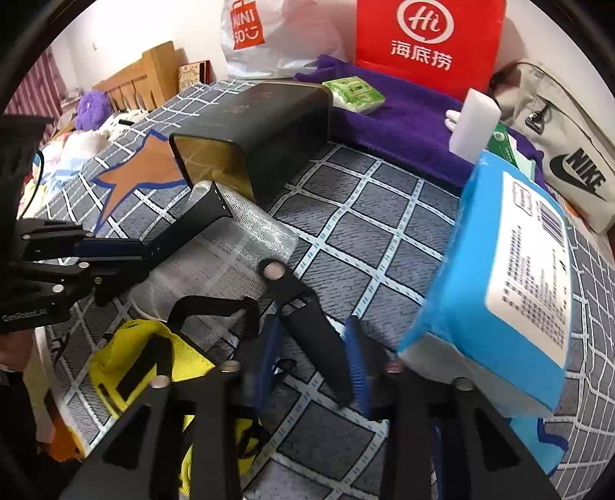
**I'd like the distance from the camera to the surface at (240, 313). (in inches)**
Estimated at 5.0in.

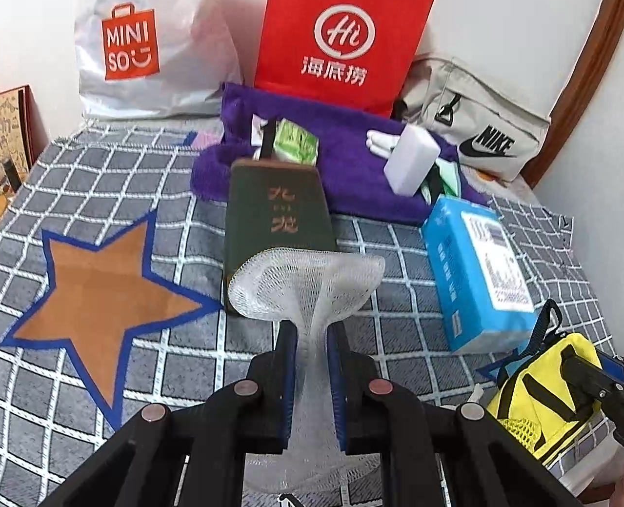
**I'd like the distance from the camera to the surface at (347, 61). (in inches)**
Estimated at 14.6in.

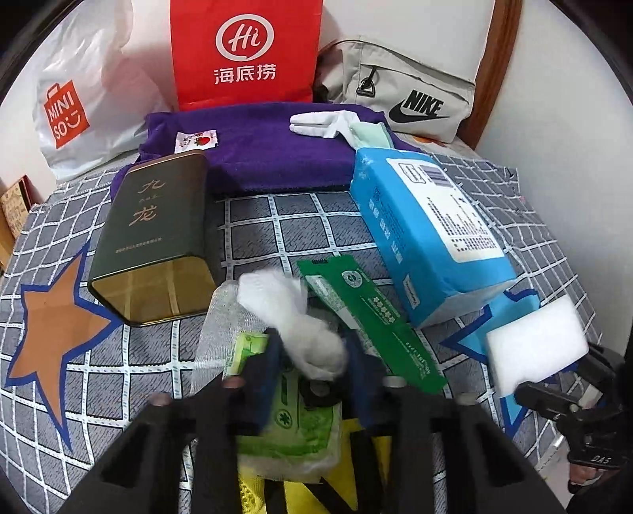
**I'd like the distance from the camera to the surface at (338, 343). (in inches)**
Estimated at 4.2in.

